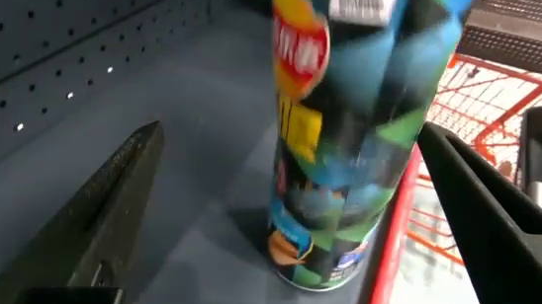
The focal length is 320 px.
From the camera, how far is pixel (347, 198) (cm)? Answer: approx. 13.8 cm
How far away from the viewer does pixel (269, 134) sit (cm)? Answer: approx. 29.5 cm
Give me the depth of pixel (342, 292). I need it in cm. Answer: approx. 20.5 cm
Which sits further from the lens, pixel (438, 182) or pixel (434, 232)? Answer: pixel (434, 232)
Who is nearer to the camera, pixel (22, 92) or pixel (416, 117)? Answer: pixel (416, 117)
